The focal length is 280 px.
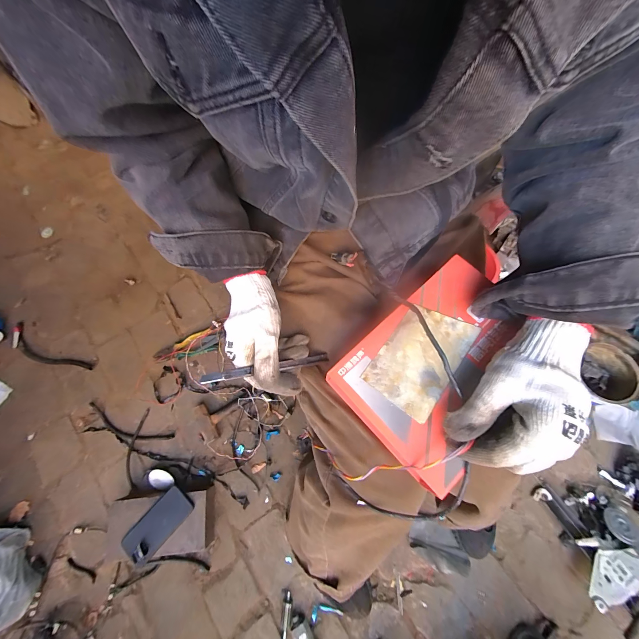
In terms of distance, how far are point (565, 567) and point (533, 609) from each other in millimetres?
121

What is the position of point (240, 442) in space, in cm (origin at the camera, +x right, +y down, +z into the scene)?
(-21.0, 32.6, 74.0)

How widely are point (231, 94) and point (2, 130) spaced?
1.876 meters

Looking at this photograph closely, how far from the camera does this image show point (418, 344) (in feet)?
0.967

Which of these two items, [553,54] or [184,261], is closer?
[553,54]

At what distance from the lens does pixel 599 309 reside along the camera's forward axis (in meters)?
0.207

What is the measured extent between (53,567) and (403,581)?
2.597 feet

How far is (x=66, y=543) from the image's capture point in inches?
25.42

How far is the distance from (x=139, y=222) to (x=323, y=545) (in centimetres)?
112.3

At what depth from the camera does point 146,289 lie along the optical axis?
0.915m

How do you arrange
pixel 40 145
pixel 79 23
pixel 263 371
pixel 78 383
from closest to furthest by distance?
pixel 79 23 < pixel 263 371 < pixel 78 383 < pixel 40 145

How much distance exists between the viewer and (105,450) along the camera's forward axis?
28.58 inches

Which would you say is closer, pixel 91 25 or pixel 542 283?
pixel 91 25

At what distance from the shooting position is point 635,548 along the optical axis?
24.15 inches

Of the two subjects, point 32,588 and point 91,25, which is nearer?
point 91,25

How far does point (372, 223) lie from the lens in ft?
1.138

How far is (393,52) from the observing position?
173mm

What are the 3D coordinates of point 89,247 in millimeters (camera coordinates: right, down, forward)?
(-779, -244, 946)

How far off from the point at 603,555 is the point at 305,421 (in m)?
0.731

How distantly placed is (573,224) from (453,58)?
0.193m

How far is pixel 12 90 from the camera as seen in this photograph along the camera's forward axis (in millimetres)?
1243

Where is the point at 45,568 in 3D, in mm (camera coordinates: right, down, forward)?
(-616, 559, 627)

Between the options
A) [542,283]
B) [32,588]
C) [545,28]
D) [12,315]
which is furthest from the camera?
[12,315]
